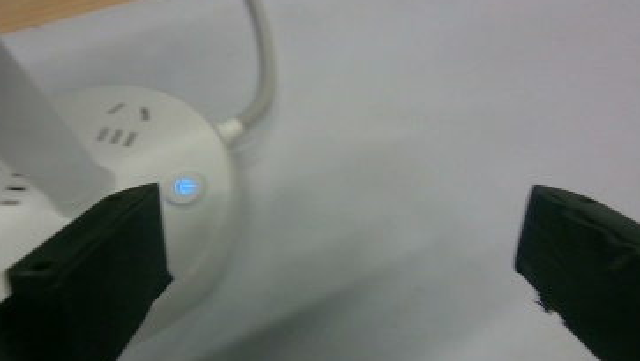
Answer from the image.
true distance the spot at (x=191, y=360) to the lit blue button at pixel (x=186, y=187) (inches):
2.7
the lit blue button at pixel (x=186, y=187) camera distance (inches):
6.0
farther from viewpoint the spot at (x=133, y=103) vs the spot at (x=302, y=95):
spot at (x=302, y=95)
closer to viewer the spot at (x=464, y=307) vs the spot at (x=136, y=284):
spot at (x=136, y=284)
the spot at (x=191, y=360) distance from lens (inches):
5.8
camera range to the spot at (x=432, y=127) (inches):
8.4
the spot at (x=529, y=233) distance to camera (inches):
3.5
